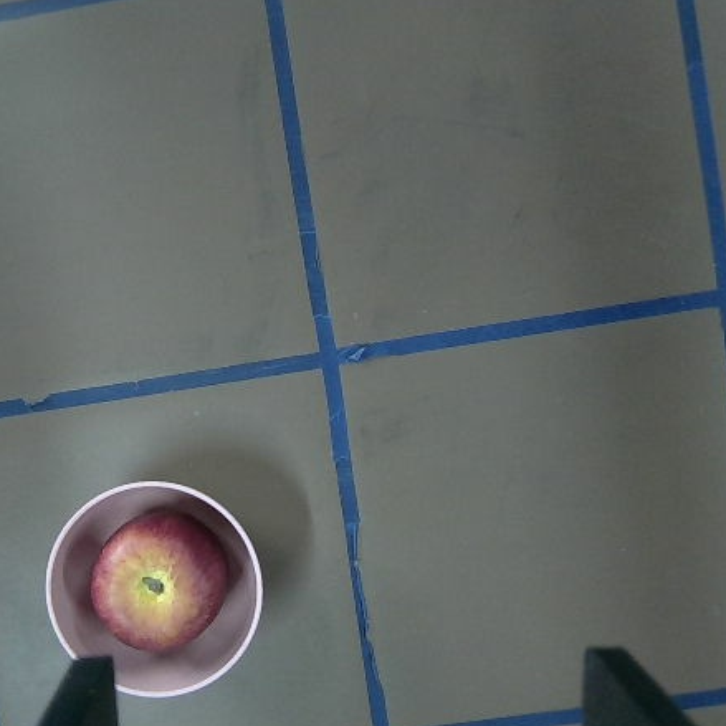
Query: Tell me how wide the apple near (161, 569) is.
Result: 7.3 centimeters
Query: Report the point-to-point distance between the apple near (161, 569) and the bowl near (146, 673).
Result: 7.3 centimeters
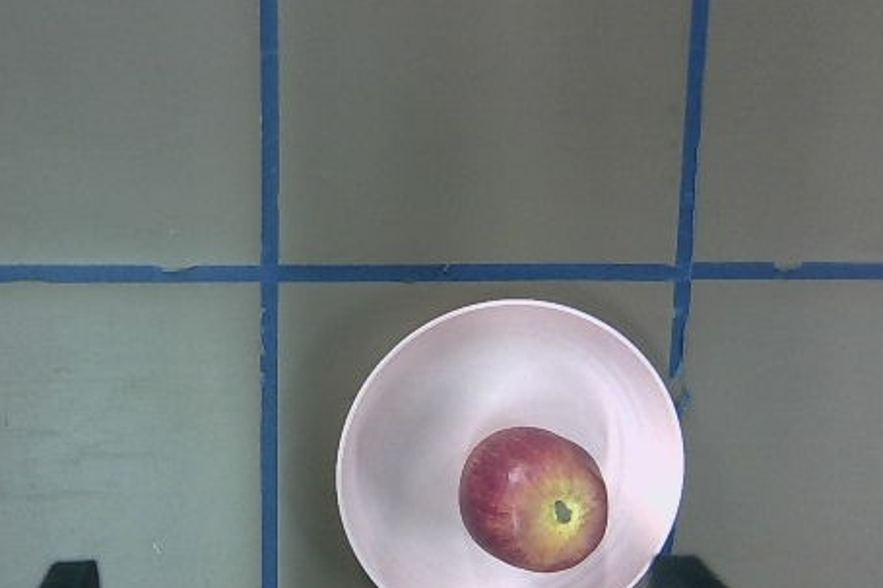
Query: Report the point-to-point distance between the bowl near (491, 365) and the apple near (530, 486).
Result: 8.2 centimeters
